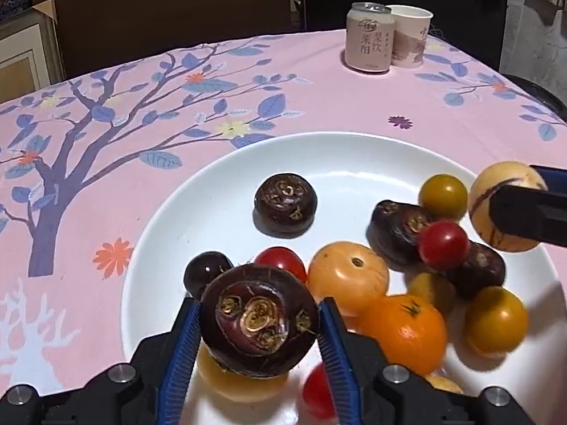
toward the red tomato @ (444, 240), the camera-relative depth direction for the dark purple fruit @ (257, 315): farther
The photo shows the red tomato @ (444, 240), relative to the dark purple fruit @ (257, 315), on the right.
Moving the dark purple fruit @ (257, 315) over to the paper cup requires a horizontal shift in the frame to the right.
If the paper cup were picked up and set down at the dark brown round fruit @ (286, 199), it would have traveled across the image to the left.
